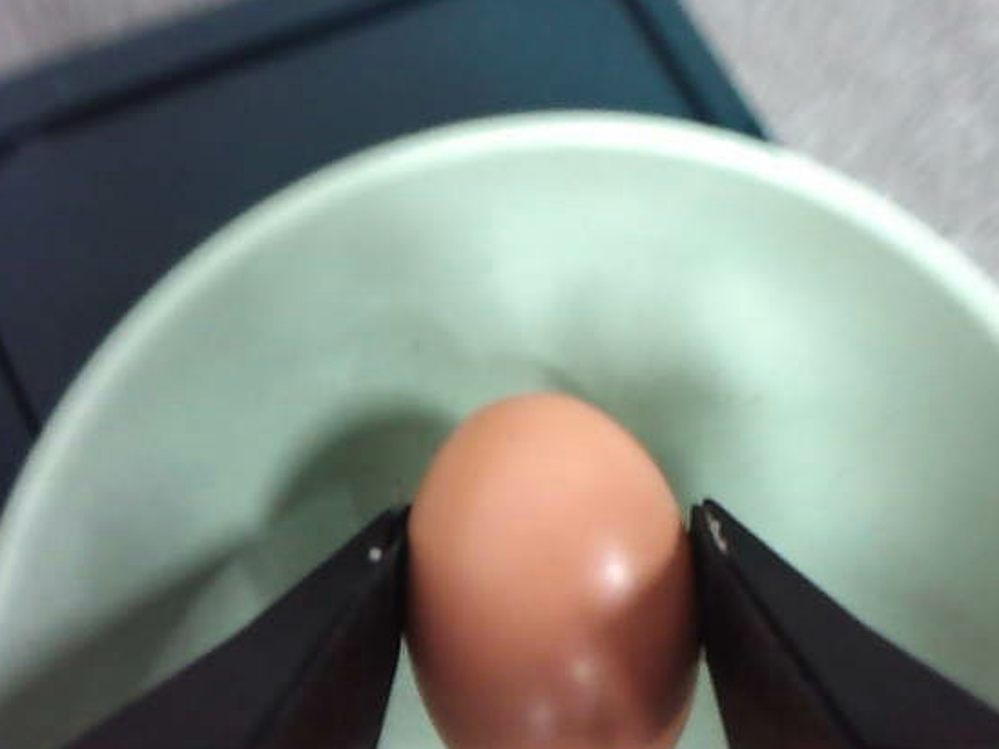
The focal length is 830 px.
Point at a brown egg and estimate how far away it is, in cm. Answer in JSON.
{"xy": [555, 624], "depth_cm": 10.3}
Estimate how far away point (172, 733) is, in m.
0.072
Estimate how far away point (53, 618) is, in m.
0.095
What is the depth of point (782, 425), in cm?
14.3
